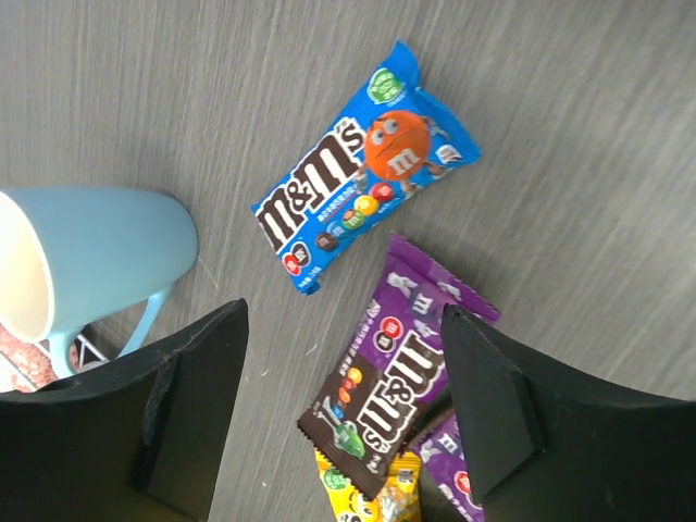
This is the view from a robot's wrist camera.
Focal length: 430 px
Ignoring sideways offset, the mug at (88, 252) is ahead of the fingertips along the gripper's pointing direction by 6.1 centimetres.
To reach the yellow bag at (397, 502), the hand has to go right.
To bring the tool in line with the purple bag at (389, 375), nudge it right.
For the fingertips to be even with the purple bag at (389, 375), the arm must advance 1.3 centimetres.
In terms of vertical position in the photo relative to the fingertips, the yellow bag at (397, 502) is further down.
